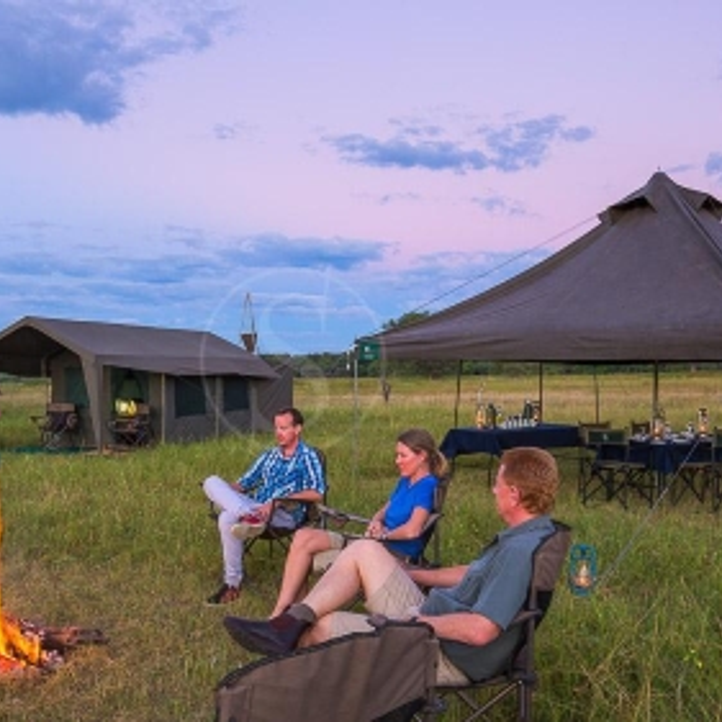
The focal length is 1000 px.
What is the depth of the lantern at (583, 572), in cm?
446.5
